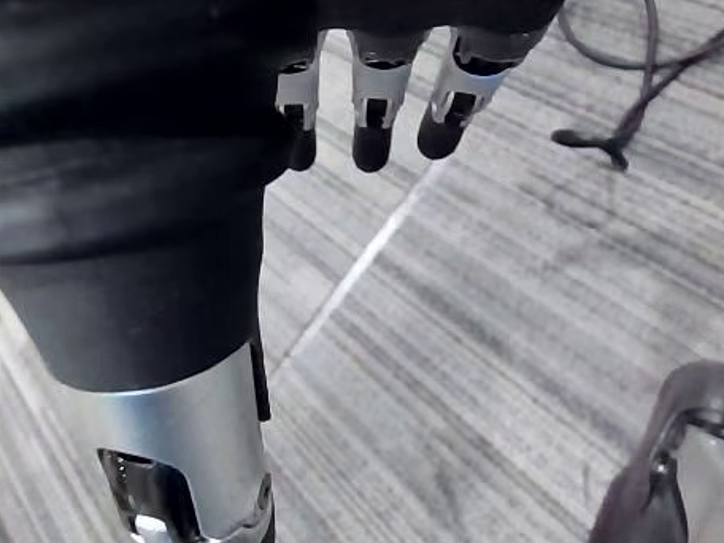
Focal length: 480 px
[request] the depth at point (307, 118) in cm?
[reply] 15.1 cm
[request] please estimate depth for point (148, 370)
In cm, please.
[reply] 6.0 cm
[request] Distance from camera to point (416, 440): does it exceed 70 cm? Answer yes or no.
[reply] no
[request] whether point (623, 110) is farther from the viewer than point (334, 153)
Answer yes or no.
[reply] no
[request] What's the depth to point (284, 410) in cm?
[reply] 48.7 cm
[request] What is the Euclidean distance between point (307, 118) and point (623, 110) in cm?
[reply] 38.4 cm
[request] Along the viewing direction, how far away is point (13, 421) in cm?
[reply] 65.4 cm
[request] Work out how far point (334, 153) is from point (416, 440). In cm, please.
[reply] 31.2 cm
